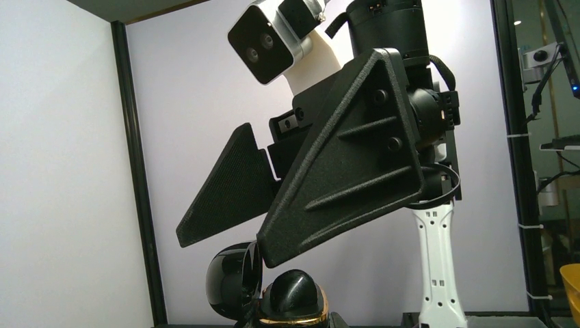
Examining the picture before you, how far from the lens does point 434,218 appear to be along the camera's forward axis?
18.47 inches

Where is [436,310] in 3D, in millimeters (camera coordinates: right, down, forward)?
(210, 211, 431)

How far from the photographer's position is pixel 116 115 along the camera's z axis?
86.6 centimetres

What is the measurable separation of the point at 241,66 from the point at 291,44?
71.4cm

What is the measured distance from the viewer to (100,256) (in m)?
0.757

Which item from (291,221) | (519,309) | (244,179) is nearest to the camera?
(291,221)

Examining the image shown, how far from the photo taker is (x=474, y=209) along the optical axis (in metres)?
0.700

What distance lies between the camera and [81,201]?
0.724 metres

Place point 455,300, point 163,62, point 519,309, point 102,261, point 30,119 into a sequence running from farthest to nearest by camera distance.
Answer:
point 163,62 > point 102,261 > point 519,309 > point 30,119 > point 455,300

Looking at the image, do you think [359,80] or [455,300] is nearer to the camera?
[359,80]

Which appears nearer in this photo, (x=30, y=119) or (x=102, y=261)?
(x=30, y=119)

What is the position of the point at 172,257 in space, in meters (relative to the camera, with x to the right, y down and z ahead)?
(-0.366, 0.278, 0.906)

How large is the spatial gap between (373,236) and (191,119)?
0.608 m

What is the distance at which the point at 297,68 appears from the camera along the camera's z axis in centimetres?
18.2

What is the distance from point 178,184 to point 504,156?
0.860 metres

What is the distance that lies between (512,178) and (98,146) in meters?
1.035

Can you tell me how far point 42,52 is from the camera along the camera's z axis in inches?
26.63

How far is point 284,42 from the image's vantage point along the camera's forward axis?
0.543 ft

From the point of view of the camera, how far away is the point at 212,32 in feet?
2.799

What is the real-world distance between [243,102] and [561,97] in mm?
2479

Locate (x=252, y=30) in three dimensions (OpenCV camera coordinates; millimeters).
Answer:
(-24, -79, 172)

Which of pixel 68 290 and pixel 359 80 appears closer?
pixel 359 80

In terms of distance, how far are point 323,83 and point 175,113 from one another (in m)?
0.821
